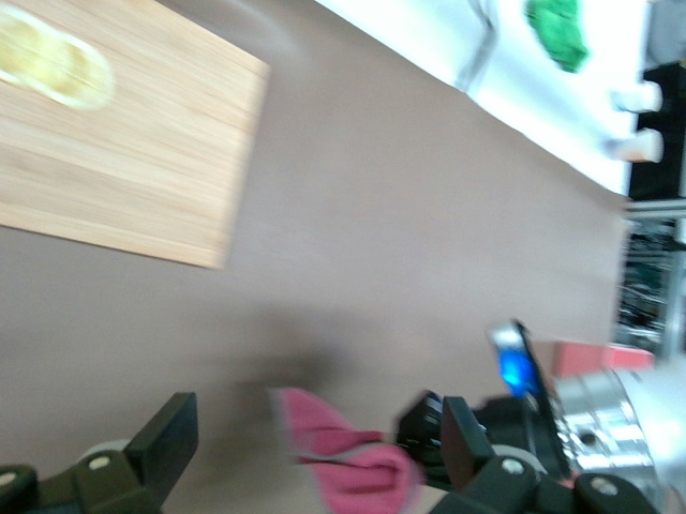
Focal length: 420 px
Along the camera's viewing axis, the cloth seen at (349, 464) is 0.327 metres out.
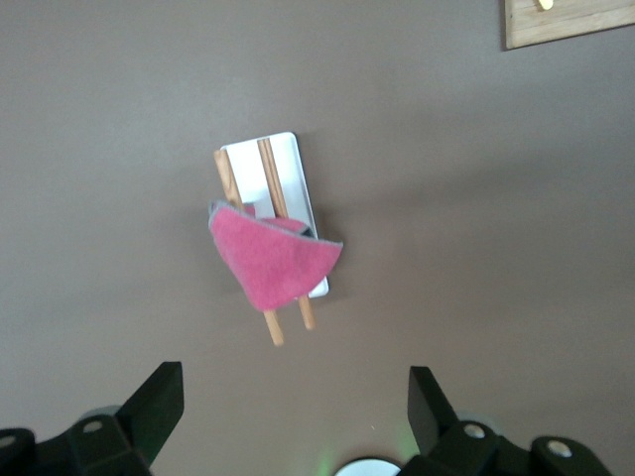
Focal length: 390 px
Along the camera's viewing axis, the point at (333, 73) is 0.487 metres out.
